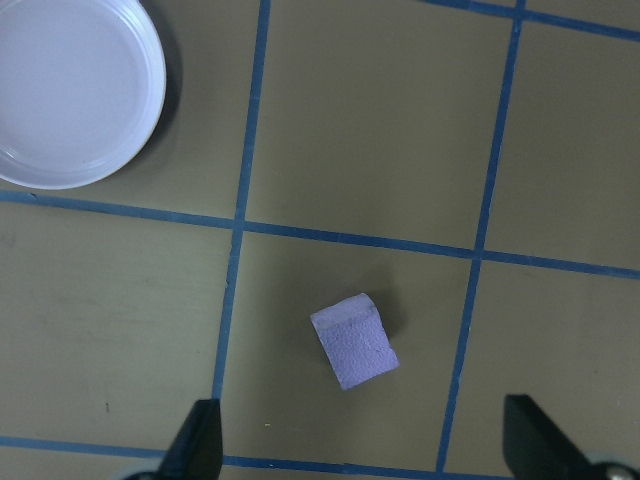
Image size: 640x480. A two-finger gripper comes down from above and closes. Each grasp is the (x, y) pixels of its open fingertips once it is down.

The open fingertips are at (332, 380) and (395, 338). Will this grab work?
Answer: Yes

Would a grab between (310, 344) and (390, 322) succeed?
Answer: Yes

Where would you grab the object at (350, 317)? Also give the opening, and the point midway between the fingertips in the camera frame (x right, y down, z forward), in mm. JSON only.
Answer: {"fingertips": [[315, 354], [390, 321]], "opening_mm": 76, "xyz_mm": [26, 94, 432]}

